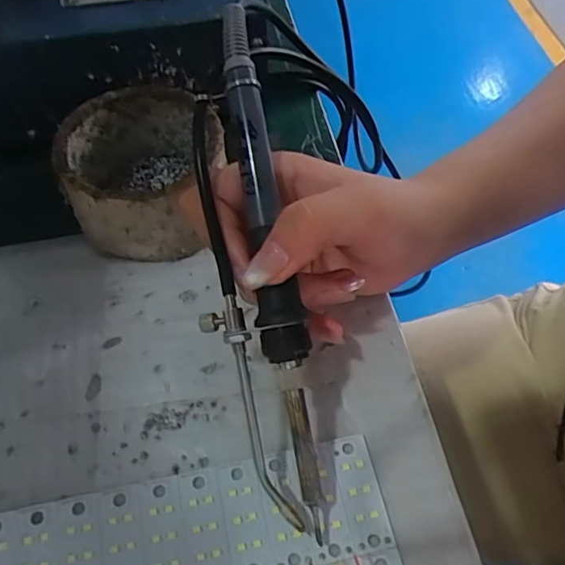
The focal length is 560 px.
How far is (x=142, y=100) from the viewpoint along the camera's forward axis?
30.1cm

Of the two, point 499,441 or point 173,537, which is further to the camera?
point 499,441

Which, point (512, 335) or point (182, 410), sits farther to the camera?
point (512, 335)

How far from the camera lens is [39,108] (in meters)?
0.318

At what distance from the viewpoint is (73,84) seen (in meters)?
0.310

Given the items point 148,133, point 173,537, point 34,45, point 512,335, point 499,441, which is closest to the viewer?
point 173,537

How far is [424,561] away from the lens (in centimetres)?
21.4

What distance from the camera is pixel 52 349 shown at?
0.858 feet

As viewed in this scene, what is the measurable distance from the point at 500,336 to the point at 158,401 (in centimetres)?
28.7

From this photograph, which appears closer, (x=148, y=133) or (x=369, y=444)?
(x=369, y=444)

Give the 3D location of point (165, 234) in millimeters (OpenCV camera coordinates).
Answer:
(-58, -24, 278)

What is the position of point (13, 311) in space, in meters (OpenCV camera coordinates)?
(-0.132, 0.014, 0.274)

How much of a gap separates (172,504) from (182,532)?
0.037 feet

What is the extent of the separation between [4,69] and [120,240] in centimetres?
11.4

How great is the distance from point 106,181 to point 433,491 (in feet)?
0.768

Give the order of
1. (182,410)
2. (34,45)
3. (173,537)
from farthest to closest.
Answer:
(34,45), (182,410), (173,537)

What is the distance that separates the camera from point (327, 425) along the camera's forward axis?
0.244 metres

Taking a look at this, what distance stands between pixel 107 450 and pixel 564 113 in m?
0.293

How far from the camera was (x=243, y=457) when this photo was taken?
0.235 m

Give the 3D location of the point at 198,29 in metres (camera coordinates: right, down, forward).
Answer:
(-0.045, -0.134, 0.298)

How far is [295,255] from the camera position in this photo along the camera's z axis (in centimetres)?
20.4

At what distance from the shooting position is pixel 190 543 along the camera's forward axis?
0.217m
